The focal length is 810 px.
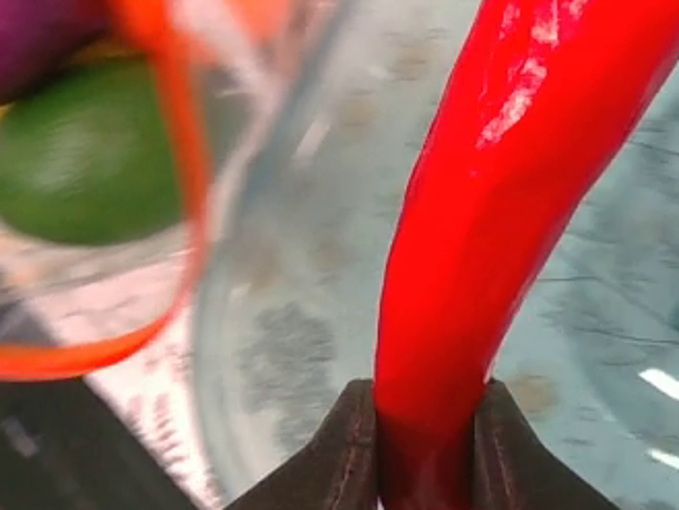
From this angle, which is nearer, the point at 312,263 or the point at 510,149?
the point at 510,149

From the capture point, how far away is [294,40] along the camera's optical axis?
0.347m

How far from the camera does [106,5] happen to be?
0.906ft

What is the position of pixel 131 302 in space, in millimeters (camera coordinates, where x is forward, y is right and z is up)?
(413, -101, -24)

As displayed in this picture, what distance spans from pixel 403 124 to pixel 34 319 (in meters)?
0.252

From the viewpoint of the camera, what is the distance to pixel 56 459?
452 mm

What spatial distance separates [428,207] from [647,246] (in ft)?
0.571

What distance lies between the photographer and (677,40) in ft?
0.316

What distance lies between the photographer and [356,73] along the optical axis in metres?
0.329

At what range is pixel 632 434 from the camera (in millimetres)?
263

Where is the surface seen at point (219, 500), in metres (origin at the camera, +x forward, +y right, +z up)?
(0.380, -0.055, -0.114)

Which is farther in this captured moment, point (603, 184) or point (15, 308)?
point (15, 308)

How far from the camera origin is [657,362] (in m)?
0.258

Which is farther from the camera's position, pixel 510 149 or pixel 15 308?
pixel 15 308

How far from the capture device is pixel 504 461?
10.0 centimetres

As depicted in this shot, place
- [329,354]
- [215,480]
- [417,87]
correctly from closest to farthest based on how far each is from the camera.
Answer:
[417,87], [329,354], [215,480]

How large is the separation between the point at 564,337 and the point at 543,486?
0.196 m

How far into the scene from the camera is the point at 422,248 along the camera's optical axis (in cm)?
11.2

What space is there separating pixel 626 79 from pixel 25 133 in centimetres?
23.5

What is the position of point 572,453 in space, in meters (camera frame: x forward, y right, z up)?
(0.276, 0.082, -0.070)

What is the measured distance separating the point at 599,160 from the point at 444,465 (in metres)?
0.055

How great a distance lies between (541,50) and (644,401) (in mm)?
196

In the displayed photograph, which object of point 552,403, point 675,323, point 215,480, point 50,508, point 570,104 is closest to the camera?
point 570,104
